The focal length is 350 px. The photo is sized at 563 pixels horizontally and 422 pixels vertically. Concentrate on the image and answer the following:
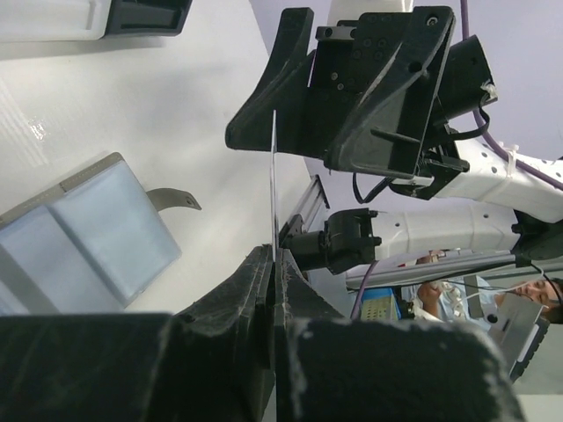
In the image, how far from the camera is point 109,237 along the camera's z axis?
259 millimetres

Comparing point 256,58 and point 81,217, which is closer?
point 81,217

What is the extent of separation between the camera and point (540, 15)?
0.59 meters

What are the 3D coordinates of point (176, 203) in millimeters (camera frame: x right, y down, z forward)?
(-100, -10, 316)

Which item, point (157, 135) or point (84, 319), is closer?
point (84, 319)

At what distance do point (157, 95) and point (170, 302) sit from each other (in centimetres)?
21.1

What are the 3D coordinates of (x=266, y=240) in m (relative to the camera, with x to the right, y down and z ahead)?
(-0.029, 0.039, 0.516)

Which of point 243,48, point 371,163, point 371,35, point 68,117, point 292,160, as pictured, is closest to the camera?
point 371,163

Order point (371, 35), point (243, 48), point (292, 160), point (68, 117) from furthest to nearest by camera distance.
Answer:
point (292, 160)
point (243, 48)
point (68, 117)
point (371, 35)

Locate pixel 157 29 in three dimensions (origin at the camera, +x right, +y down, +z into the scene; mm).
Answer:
(-123, -178, 329)

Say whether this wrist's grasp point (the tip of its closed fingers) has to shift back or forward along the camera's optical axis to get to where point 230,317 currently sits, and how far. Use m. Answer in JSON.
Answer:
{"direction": "back", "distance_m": 0.077}

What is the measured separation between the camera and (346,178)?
0.84 m

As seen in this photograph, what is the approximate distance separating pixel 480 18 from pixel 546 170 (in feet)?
1.26

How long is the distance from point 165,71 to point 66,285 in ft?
0.84

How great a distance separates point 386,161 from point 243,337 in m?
0.17

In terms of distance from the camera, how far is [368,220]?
51.0 cm

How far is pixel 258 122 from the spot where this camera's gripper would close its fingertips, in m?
0.09

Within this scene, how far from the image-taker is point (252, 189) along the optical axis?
51.0 cm

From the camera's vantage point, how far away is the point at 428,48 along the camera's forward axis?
191mm

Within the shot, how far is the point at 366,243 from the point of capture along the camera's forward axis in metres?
0.49

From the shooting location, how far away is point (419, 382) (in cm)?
2.9

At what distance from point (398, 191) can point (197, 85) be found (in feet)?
0.91

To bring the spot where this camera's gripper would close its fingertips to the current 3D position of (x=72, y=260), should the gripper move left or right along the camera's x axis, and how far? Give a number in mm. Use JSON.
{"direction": "left", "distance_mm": 138}

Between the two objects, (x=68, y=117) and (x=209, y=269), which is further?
(x=209, y=269)

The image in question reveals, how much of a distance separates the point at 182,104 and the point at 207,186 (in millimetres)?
98

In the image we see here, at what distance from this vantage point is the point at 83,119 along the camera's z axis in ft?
0.88

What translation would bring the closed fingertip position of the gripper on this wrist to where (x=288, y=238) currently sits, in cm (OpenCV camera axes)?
(0.9, 2.4, 41.9)
